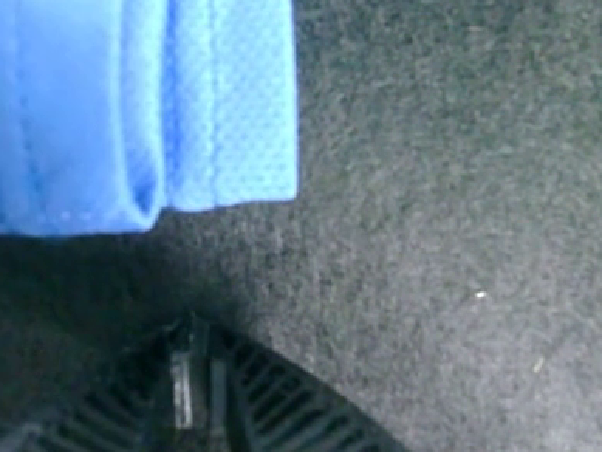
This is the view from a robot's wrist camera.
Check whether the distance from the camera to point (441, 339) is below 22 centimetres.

yep

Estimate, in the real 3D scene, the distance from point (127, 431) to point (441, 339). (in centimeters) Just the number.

5.7

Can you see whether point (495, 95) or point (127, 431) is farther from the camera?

point (495, 95)

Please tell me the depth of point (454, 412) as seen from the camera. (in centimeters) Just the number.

12.6

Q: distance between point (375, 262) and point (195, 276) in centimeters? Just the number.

3.1

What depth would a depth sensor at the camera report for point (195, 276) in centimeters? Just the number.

12.3

